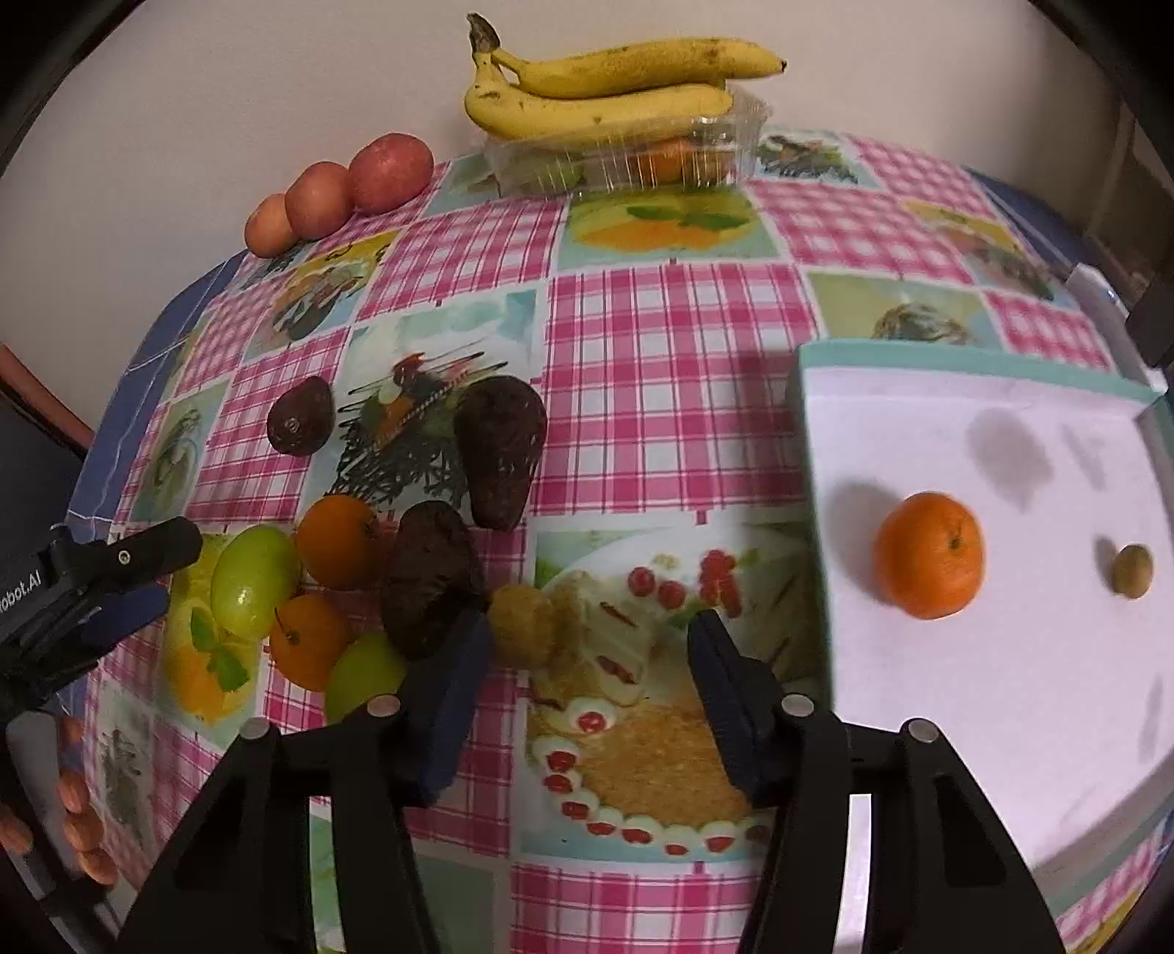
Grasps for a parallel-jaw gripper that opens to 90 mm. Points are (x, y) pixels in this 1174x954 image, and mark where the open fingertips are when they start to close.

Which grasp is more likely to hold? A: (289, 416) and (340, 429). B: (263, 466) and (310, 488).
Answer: A

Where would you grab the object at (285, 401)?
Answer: [[260, 487], [368, 362]]

